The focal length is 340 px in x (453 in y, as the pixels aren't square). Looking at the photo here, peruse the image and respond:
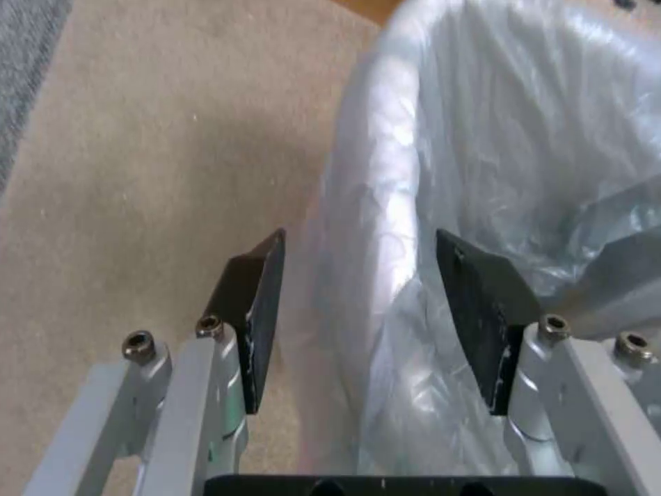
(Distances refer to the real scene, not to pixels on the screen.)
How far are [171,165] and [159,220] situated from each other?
0.144 feet

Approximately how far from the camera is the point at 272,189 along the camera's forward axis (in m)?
0.354

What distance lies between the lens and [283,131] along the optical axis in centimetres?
37.0

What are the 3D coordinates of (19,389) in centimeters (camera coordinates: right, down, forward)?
(-25.2, 8.7, 27.3)

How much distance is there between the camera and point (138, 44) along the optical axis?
1.141 feet

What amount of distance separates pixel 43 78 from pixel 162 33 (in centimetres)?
11.3

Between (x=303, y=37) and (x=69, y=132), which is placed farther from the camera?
(x=303, y=37)

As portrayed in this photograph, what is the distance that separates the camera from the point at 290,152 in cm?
36.7

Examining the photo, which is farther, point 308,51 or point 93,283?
point 308,51

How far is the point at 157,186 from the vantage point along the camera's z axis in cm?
32.5

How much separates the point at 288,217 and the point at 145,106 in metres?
0.165

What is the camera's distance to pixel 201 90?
1.168 feet

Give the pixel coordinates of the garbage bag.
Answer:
[525, 136]

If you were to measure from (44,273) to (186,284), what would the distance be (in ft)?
0.374

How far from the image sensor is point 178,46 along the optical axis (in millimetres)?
359

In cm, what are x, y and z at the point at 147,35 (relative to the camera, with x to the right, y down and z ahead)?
(-19.1, -16.7, 35.2)

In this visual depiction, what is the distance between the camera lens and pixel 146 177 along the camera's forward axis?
1.063 ft
